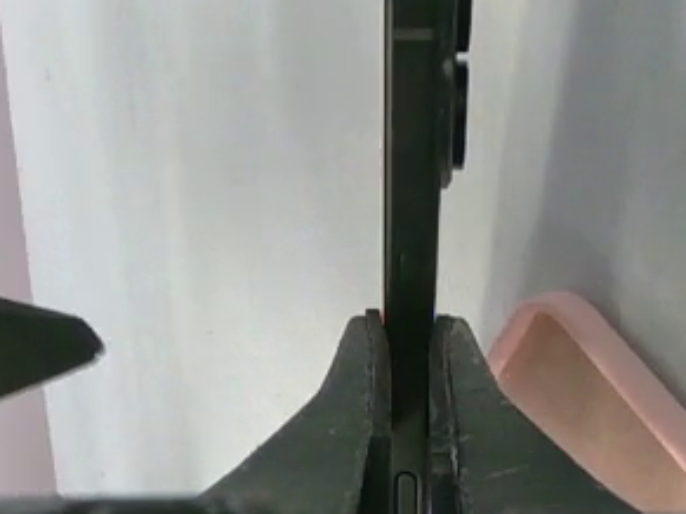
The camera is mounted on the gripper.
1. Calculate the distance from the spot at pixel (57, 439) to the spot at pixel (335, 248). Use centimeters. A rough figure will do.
roughly 46 cm
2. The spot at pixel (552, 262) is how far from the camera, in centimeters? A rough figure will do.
The depth is 23 cm.
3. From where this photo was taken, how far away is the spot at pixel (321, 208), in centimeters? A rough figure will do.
Around 32 cm.
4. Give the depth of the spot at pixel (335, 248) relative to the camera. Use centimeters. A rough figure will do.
About 31 cm from the camera.
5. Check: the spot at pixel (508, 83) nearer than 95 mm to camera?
No.
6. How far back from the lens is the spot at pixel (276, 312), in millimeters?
About 359 mm from the camera.
